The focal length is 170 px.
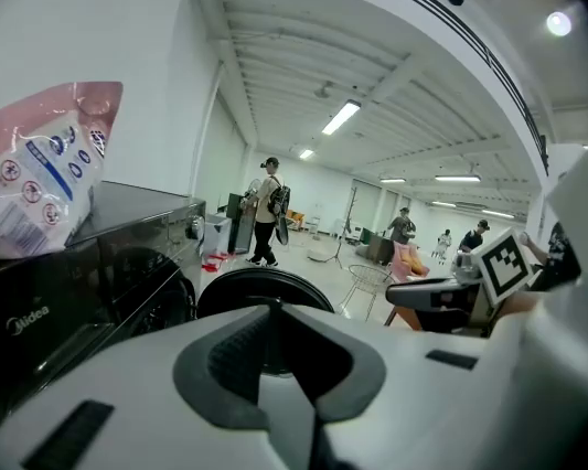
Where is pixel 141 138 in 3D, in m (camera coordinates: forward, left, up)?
(0.716, 0.976, 0.634)

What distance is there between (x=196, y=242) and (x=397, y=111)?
305.9 centimetres

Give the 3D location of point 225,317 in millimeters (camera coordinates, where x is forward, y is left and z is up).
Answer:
(84, 38, -47)

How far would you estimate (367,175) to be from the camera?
4.815 m

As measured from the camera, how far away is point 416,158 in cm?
318.6

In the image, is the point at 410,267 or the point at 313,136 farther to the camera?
the point at 313,136

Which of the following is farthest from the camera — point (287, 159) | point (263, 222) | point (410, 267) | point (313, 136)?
point (287, 159)

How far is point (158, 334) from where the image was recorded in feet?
0.184

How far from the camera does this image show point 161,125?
0.865m

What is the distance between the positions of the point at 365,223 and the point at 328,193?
1454 millimetres

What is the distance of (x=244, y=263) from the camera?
2.661 m

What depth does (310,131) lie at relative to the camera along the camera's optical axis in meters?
3.600

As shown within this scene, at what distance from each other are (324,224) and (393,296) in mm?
4827

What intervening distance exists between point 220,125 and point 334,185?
3.585 metres

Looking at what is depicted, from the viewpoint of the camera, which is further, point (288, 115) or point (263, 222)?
point (288, 115)

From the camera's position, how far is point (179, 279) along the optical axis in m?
0.334

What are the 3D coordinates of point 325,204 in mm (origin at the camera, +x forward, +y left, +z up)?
(4907, -962, 899)

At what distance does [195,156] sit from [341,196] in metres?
4.183

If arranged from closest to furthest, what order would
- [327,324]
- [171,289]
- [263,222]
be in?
[327,324] → [171,289] → [263,222]

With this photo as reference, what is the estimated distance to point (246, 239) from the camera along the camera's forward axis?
2.962 meters

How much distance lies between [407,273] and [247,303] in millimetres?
3206

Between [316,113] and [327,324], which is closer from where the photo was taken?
[327,324]

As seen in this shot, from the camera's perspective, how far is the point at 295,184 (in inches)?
191.62
